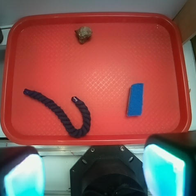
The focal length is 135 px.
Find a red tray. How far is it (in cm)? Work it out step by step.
Pixel: (93, 122)
Opposite edges: (3, 79), (186, 79)
Size in the image = 186 - 3 = 183 px
Physical size ≈ 40.6 cm
Distance = focal length · physical size / size in the image = 135 · 40.6 / 183 = 30.0 cm
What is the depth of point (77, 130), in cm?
27.2
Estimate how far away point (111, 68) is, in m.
0.308
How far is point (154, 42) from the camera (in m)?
0.317
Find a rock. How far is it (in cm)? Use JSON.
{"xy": [84, 35], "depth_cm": 29.2}
